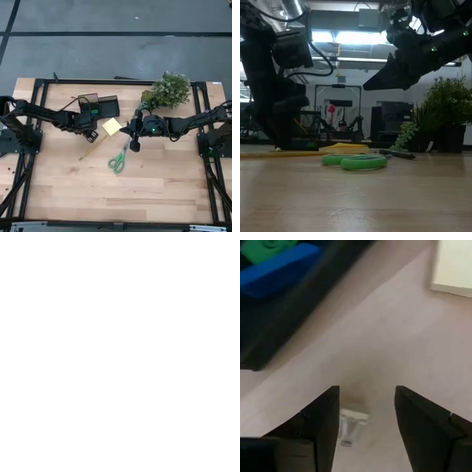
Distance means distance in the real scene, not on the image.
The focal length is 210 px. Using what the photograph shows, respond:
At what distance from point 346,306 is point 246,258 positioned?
62 mm

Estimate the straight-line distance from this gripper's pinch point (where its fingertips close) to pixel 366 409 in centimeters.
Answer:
1.6

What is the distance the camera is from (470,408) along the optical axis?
0.124 metres

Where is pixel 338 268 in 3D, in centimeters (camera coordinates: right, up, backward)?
(-0.9, 4.5, -10.6)

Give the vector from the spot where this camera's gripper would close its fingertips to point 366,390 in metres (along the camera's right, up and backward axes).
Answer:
(0.003, 0.000, -0.011)

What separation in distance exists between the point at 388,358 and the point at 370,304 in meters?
0.033

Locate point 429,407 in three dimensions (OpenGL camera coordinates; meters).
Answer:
(0.027, -0.019, -0.079)

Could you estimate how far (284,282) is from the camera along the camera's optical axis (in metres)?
0.114

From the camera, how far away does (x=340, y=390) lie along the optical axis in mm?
121

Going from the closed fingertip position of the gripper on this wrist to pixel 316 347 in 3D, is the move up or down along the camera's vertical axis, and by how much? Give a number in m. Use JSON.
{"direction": "up", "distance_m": 0.025}

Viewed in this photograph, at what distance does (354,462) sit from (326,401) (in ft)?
0.188

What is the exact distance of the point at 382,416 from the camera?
121 millimetres

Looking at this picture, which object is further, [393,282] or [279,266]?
[393,282]

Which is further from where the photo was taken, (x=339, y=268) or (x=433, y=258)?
(x=433, y=258)

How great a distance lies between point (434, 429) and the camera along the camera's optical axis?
6.4 cm

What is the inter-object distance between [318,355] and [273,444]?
0.284 feet

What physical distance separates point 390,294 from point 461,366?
0.193 ft

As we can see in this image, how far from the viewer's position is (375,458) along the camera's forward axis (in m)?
0.120

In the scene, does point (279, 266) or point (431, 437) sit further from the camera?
point (279, 266)

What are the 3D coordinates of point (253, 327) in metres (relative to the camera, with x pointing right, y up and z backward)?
(-0.059, 0.017, -0.117)

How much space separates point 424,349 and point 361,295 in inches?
1.90

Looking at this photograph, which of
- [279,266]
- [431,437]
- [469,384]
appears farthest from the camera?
[469,384]

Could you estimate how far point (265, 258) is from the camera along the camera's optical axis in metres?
0.108

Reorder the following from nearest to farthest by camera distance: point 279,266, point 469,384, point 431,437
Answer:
point 431,437, point 279,266, point 469,384

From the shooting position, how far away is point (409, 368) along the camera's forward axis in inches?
4.84

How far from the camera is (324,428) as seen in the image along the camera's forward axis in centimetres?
7.9

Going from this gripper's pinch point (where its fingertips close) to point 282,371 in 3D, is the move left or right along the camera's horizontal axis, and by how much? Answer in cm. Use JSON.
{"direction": "left", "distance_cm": 4.6}
